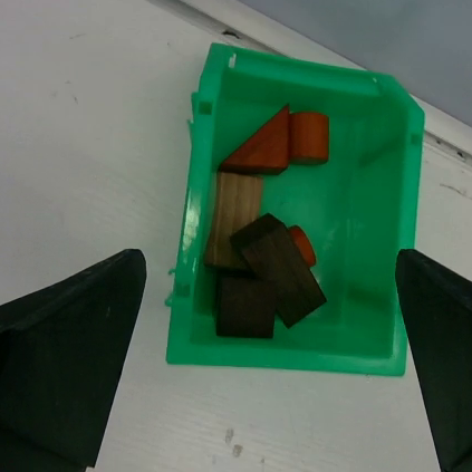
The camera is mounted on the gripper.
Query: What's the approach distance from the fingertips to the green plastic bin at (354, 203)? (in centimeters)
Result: 12.2 cm
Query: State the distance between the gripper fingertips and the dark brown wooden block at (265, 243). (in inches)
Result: 3.9 in
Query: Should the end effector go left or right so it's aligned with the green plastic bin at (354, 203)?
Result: right
